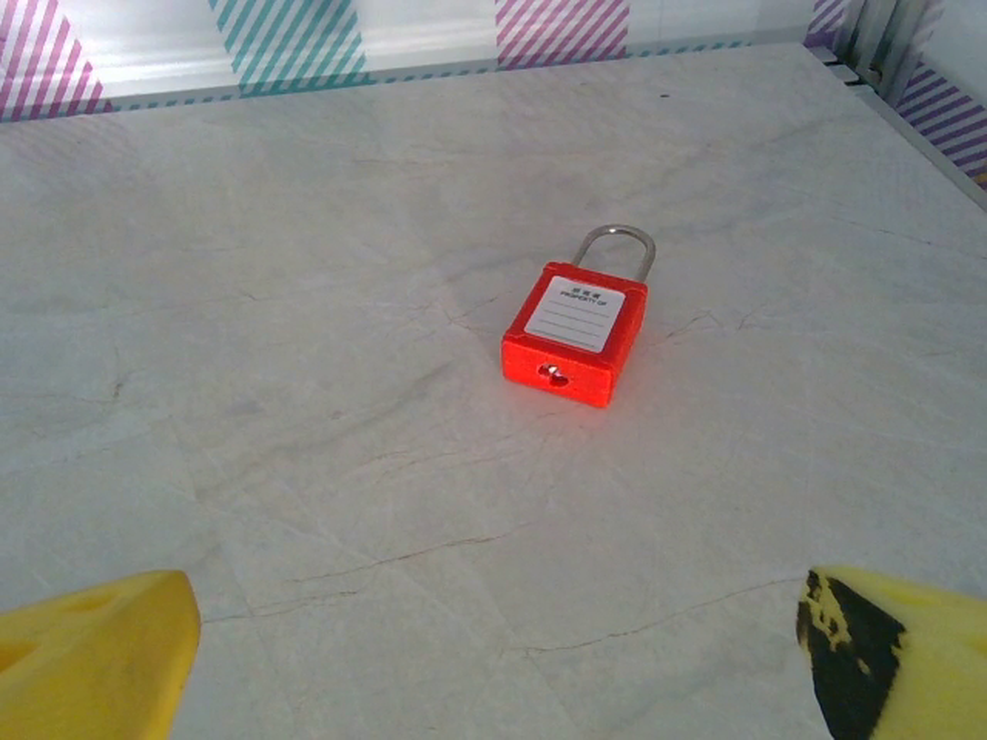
How far are the fingers' ends from the red padlock at pixel (571,338)?
A. 5.7 cm
B. 12.1 cm
C. 8.3 cm
B
